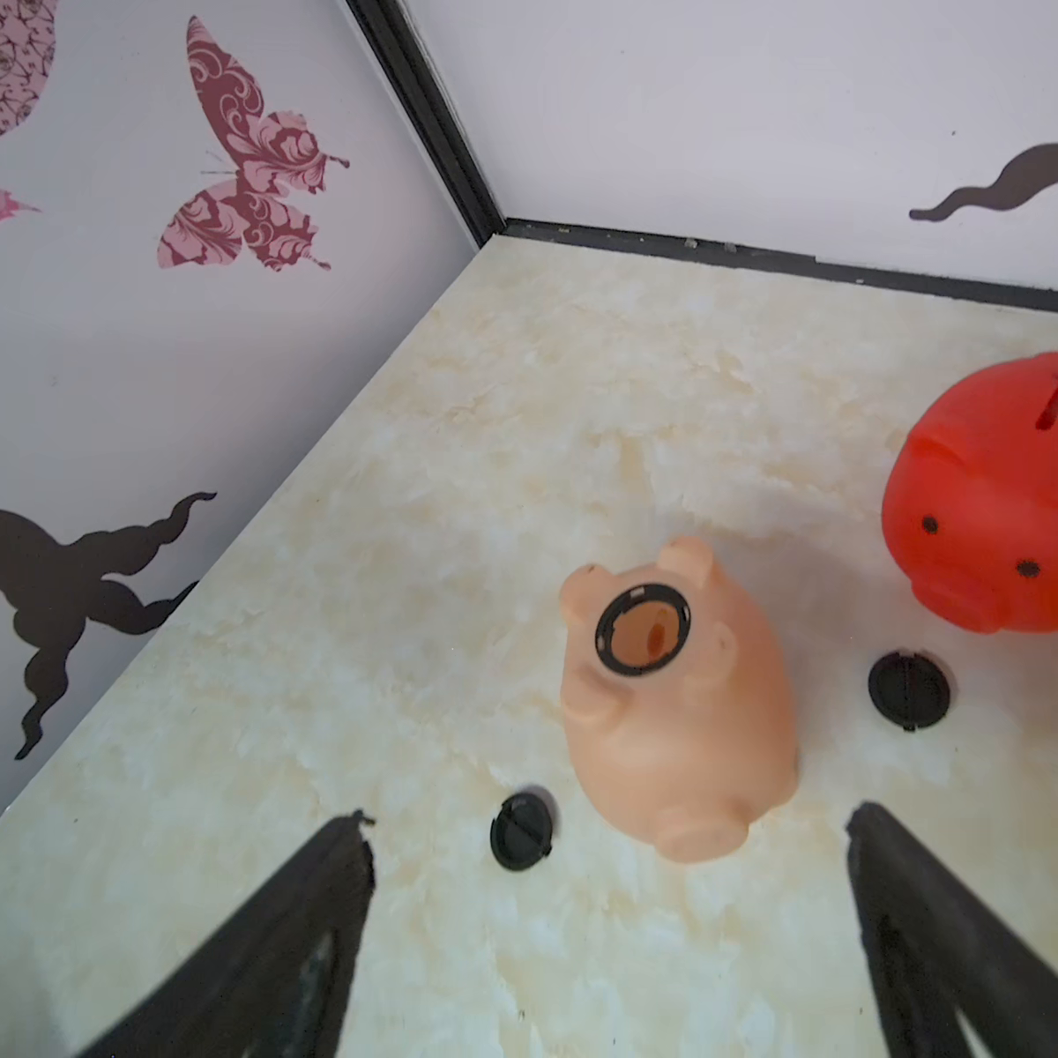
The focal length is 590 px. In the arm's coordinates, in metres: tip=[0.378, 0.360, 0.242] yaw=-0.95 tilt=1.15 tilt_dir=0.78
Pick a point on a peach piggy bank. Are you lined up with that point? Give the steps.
Peach piggy bank: at (677, 696)
Spot straight below the gripper: (775, 945)
Offset right in the picture ≈ -0.015 m
Offset up in the picture ≈ 0.071 m
Picture right, in the arm's axes = (cos(yaw), sin(yaw)) = (cos(-0.95), sin(-0.95)) = (0.582, -0.813)
Picture up, in the arm's axes = (-sin(yaw), cos(yaw)) = (0.813, 0.582)
Move = offset right × picture right + offset up × picture up = -0.015 × (0.582, -0.813) + 0.071 × (0.813, 0.582) = (0.049, 0.054) m
Target = tip + move = (0.378, 0.360) + (0.049, 0.054) = (0.427, 0.414) m
Length of the move = √(0.049² + 0.054²) = 0.073 m
Lined up (within 0.02 m)? 0.073 ≥ 0.02, so no
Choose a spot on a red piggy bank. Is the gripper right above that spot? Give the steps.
Red piggy bank: at (1024, 509)
Spot straight below the gripper: (775, 945)
Offset right in the picture ≈ 0.126 m
Offset up in the picture ≈ 0.123 m
Picture right, in the arm's axes = (cos(yaw), sin(yaw)) = (cos(-0.95), sin(-0.95)) = (0.582, -0.813)
Picture up, in the arm's axes = (-sin(yaw), cos(yaw)) = (0.813, 0.582)
Move = offset right × picture right + offset up × picture up = 0.126 × (0.582, -0.813) + 0.123 × (0.813, 0.582) = (0.173, -0.031) m
Target = tip + move = (0.378, 0.360) + (0.173, -0.031) = (0.551, 0.329) m
Length of the move = √(0.173² + (-0.031)²) = 0.176 m
Lined up (within 0.02 m)? 0.176 ≥ 0.02, so no
